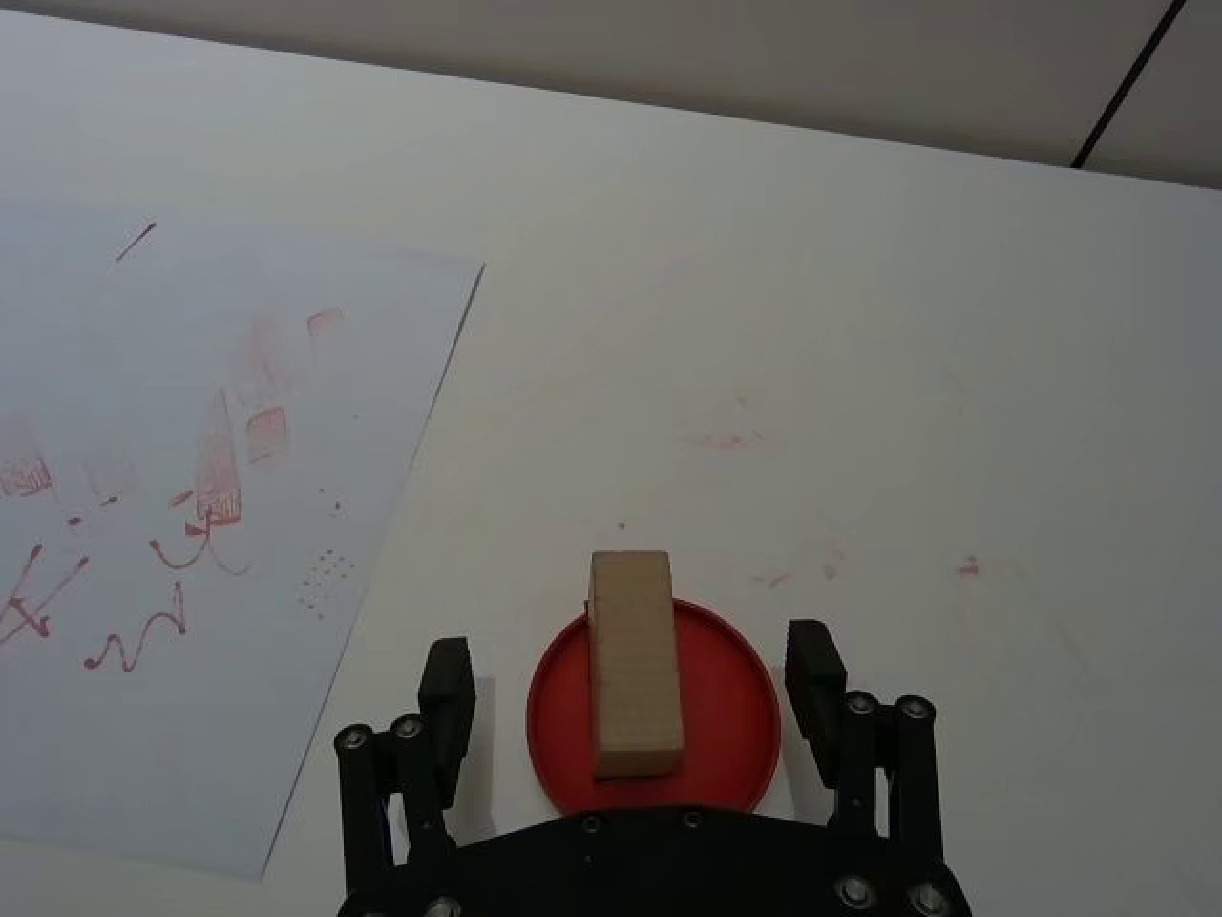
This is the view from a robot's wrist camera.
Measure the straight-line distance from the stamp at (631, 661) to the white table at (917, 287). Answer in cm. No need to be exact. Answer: 19cm
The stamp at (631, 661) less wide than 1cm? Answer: no
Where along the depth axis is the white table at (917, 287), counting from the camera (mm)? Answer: 280mm
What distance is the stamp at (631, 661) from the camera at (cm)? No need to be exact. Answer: 18cm
